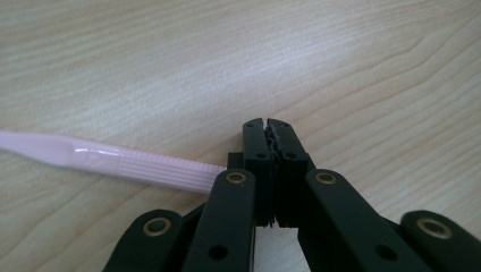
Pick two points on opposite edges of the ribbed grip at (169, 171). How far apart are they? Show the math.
Actual size ≈ 1.2 cm
Opposite edges: (167, 185), (173, 157)
Size in pixels = √((173 - 167)² + (185 - 157)²) = 29 px
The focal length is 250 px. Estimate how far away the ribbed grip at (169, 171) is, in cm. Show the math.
Depth = focal length · actual size / size in pixels = 250 · 1.2 / 29 = 10.3 cm
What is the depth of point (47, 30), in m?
0.101
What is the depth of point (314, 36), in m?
0.122
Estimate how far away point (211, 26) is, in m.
0.113
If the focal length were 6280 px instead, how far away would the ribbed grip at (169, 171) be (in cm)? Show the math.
Depth = focal length · actual size / size in pixels = 6280 · 1.2 / 29 = 259.9 cm
